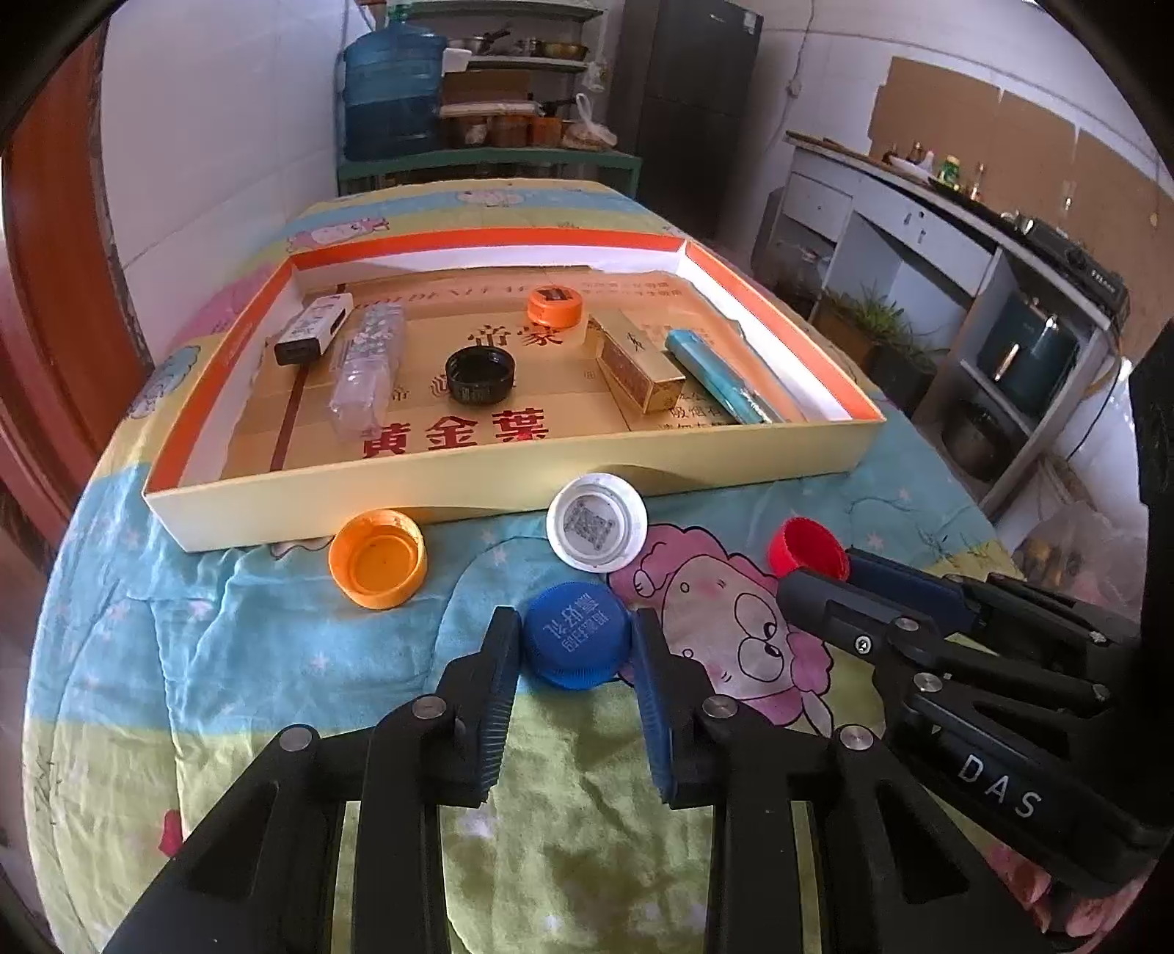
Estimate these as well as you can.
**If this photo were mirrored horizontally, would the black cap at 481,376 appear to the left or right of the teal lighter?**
right

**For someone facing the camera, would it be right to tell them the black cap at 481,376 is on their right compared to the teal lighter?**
yes

